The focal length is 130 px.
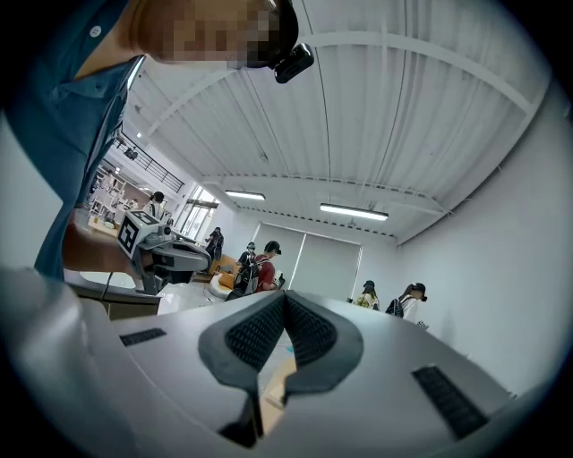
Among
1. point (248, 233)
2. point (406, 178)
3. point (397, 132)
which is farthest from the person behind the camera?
point (248, 233)

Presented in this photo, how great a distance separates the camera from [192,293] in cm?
239.5

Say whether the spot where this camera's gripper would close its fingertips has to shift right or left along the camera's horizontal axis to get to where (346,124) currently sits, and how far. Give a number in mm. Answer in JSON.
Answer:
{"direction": "right", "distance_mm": 581}

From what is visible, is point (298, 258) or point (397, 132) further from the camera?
point (298, 258)

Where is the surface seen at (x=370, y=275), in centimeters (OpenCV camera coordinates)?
(205.2, 120.5, 309.8)

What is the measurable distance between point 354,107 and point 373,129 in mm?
300

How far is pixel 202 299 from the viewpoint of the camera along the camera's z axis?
236.9cm

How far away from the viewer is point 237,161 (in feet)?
7.40

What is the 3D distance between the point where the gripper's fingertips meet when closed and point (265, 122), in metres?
1.86

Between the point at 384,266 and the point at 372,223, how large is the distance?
1230 millimetres

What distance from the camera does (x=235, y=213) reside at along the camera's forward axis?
4.86 meters

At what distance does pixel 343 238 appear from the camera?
141.32 inches

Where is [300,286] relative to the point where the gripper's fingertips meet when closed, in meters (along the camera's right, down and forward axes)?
(0.291, 1.570, 3.483)

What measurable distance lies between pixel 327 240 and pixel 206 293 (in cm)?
342.1

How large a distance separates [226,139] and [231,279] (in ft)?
10.49

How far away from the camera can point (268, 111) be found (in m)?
1.23

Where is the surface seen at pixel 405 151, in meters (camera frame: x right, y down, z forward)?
(1.278, -0.853, 1.122)

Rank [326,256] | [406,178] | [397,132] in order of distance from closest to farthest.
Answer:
[397,132]
[406,178]
[326,256]

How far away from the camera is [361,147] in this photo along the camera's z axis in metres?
1.33

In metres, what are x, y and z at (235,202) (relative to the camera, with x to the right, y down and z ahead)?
(-1.890, -0.880, 4.439)

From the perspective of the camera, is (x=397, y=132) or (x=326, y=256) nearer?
(x=397, y=132)

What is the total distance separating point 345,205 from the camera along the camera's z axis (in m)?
2.61

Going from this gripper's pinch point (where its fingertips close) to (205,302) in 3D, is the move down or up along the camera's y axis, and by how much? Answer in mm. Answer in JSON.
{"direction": "down", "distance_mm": 1445}

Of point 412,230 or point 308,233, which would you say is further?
point 308,233

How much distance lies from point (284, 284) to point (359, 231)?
2.58m

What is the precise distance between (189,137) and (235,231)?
328.3 cm

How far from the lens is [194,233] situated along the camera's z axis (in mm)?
5193
